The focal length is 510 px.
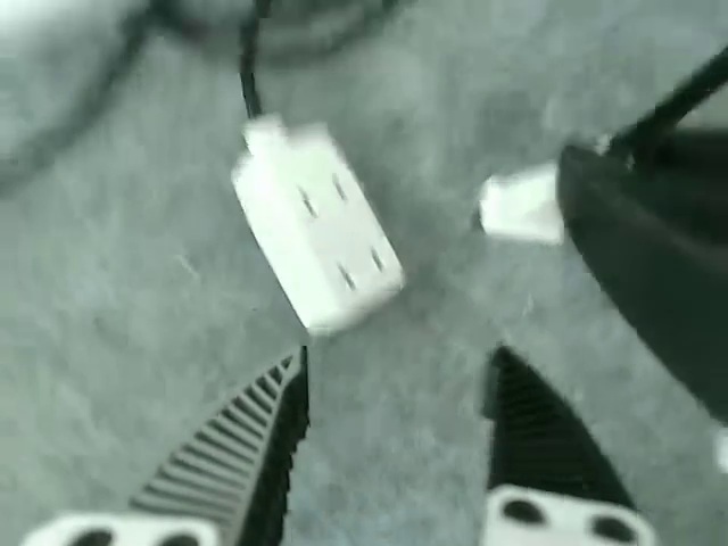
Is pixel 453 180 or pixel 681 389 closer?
pixel 453 180

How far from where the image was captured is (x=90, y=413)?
0.148 metres

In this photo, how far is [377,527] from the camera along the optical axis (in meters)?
0.167

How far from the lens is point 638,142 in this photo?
106 millimetres

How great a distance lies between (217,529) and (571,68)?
181mm

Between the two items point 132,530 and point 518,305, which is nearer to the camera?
point 132,530

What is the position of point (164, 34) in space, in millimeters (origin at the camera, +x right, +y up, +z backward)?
(-58, 70, -152)

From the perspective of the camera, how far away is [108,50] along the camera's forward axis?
0.490 ft

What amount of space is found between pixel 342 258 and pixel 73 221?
7.8 cm

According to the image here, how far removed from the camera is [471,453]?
17.5 centimetres

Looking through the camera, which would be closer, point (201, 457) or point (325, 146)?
point (201, 457)

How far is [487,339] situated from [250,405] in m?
0.101

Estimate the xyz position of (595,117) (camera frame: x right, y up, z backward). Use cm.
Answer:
(8.4, 5.6, -18.5)

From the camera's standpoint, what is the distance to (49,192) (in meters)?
0.146

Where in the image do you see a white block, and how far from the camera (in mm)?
(319, 233), 141 mm

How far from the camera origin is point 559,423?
97 mm

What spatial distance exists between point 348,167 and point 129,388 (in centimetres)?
9.1

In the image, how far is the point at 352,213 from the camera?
14.8 cm
